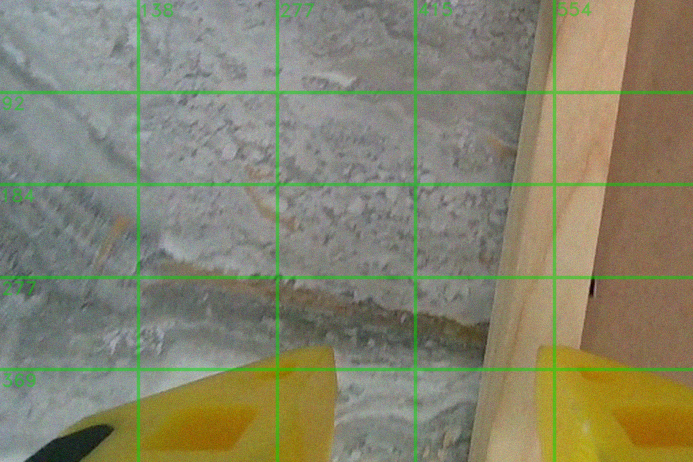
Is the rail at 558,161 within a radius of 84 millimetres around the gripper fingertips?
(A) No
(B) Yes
B
